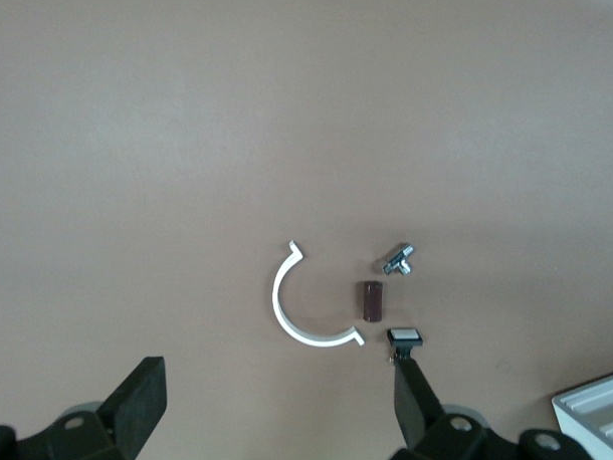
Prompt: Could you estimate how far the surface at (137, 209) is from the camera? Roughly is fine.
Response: About 60 cm.

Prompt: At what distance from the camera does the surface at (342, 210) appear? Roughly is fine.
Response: Around 61 cm.

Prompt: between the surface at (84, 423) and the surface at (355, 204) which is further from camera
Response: That's the surface at (355, 204).

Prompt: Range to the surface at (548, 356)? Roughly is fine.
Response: The camera is 66 cm from the surface at (548, 356).

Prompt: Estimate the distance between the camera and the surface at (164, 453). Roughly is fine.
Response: Close to 66 cm.

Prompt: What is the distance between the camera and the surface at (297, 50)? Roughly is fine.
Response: Around 58 cm.

